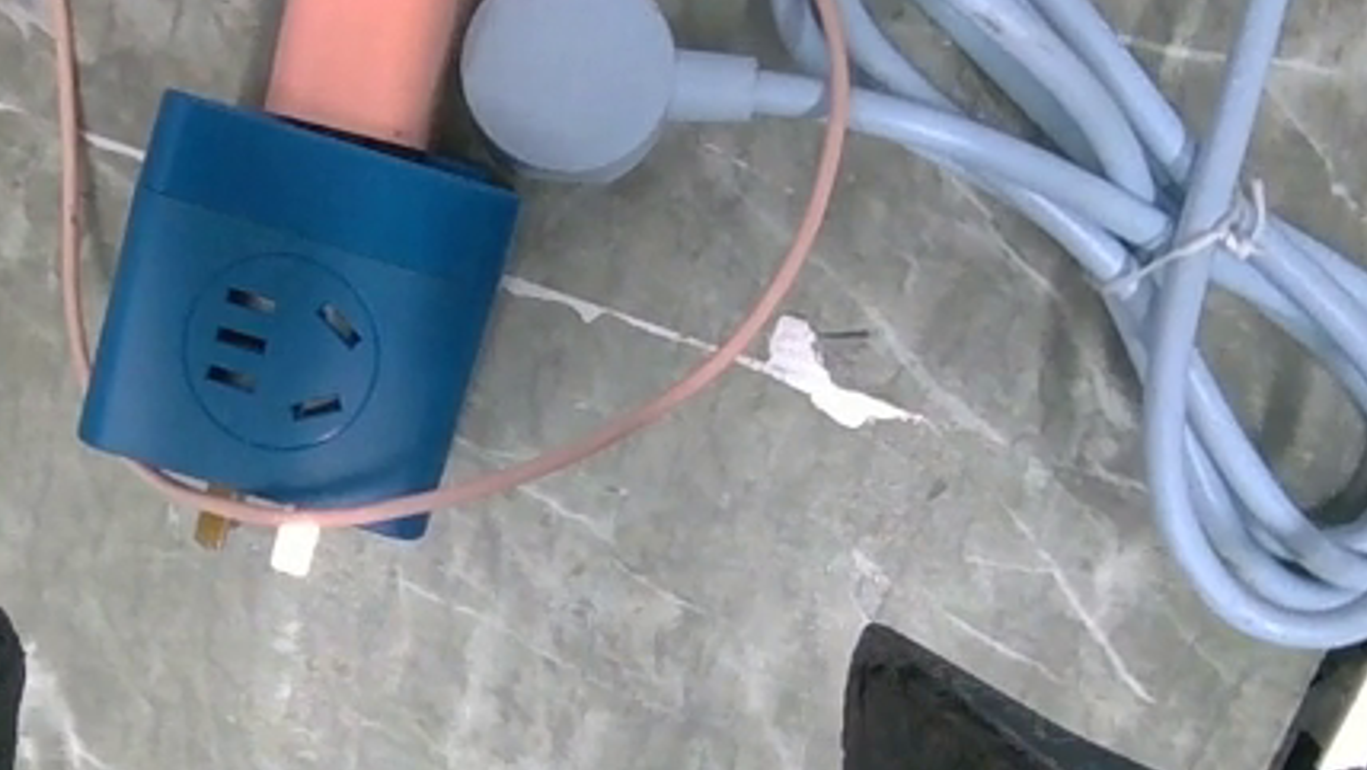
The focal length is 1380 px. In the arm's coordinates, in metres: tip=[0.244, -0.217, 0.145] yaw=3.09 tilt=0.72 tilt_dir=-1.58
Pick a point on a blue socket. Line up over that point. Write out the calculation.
Blue socket: pixel (295, 349)
Where the gripper would land: (482, 458)
Error right in the picture: about -0.027 m
Error up in the picture: about 0.026 m
Picture right, in the arm's axes = (cos(yaw), sin(yaw)) = (cos(3.09), sin(3.09)) = (-0.999, 0.052)
Picture up, in the arm's axes = (-sin(yaw), cos(yaw)) = (-0.052, -0.999)
Move = error right * picture right + error up * picture up = -0.027 * (-0.999, 0.052) + 0.026 * (-0.052, -0.999) = (0.026, -0.027) m
Target = tip + move = (0.244, -0.217) + (0.026, -0.027) = (0.270, -0.244) m
Length of the move = sqrt(0.026^2 + (-0.027)^2) = 0.037 m
Lined up already (within 0.02 m)? 0.037 >= 0.02, so no
